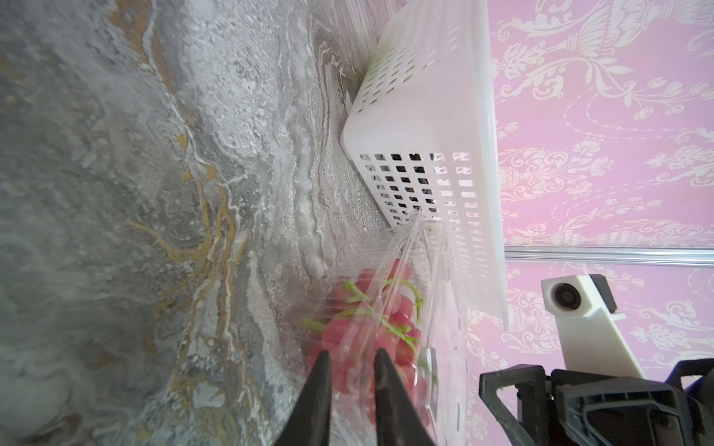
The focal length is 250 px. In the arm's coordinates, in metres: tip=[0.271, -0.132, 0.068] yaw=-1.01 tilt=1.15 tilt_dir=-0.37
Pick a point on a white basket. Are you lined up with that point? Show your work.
White basket: pixel (420, 126)
Going straight down, the gripper lands at: (252, 335)
Offset right in the picture ~ 0.050 m
Offset up in the picture ~ 0.104 m
Picture right, in the arm's axes = (cos(yaw), sin(yaw)) = (cos(-1.01), sin(-1.01)) = (0.532, -0.847)
Picture up, in the arm's axes = (-sin(yaw), cos(yaw)) = (0.847, 0.532)
Move = offset right * picture right + offset up * picture up = 0.050 * (0.532, -0.847) + 0.104 * (0.847, 0.532) = (0.115, 0.013) m
Goal = tip + move = (0.271, -0.132) + (0.115, 0.013) = (0.386, -0.119) m
Length of the move = sqrt(0.115**2 + 0.013**2) = 0.116 m
Lined up (within 0.02 m)? 0.116 >= 0.02, so no
